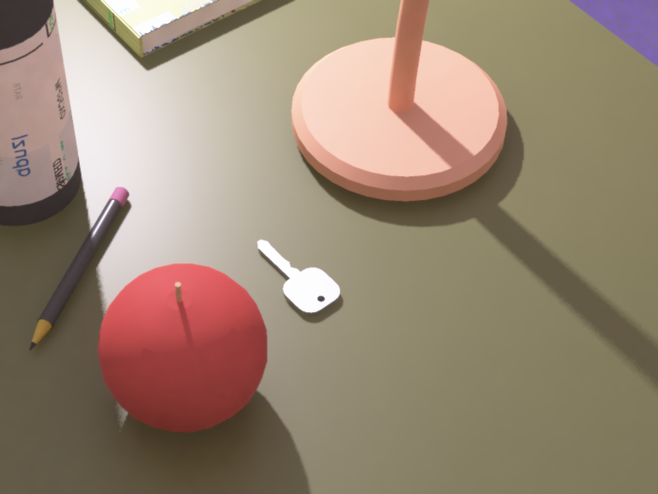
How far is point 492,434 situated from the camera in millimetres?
618

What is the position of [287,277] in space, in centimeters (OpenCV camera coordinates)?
(-2.0, 1.5, 67.1)

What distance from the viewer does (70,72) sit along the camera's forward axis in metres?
0.76

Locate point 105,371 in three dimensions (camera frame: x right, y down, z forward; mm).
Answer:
(-95, 53, 586)

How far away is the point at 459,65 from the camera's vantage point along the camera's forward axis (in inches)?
29.41

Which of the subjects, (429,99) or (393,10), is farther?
(393,10)

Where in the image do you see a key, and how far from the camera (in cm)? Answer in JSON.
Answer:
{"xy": [303, 284], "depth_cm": 66.6}

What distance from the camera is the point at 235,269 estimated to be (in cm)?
67.5

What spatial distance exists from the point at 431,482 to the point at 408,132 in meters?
0.20

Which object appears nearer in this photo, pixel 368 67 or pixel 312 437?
pixel 312 437

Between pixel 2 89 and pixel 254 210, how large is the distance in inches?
5.71

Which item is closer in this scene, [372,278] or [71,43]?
[372,278]

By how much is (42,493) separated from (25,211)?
0.507ft

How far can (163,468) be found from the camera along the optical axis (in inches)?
23.72

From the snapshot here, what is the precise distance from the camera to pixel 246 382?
1.916ft

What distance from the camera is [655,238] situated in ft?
2.28

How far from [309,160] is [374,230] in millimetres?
53

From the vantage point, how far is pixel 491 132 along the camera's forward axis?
2.345ft
